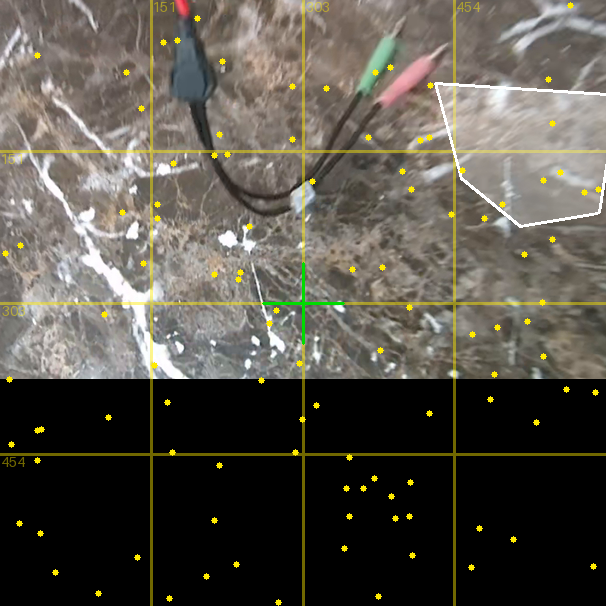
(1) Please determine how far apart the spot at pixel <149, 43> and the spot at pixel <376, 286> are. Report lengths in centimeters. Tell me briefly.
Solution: Somewhere around 21.7 cm.
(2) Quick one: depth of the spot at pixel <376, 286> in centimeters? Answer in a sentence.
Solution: It's 23.7 cm away.
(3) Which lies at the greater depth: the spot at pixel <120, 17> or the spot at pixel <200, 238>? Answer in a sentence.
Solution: The spot at pixel <120, 17> is deeper.
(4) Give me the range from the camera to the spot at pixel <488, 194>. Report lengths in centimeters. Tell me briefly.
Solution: Approximately 23.8 cm.
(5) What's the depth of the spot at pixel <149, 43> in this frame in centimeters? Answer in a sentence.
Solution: The depth is 33.0 cm.
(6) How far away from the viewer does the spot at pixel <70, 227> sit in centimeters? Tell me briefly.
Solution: Roughly 29.5 cm.
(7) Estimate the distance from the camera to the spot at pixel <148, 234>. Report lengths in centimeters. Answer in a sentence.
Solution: It's about 27.8 cm away.
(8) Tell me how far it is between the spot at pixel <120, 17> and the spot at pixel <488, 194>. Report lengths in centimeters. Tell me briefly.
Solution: About 27.5 cm.
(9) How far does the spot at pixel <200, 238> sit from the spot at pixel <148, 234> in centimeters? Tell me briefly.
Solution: About 3.5 cm, straight-line.
